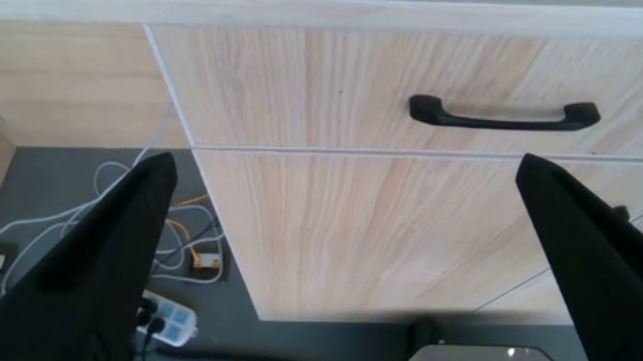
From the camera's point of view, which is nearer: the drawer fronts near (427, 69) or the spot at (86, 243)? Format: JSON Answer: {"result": "spot at (86, 243)"}
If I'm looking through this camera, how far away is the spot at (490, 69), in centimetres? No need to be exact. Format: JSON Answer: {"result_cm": 27}
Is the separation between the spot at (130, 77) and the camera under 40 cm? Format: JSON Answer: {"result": false}
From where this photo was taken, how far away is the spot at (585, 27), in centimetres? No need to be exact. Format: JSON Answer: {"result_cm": 24}
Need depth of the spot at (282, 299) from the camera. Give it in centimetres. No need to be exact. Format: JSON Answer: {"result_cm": 77}
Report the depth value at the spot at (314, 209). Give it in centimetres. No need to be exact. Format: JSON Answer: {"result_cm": 45}
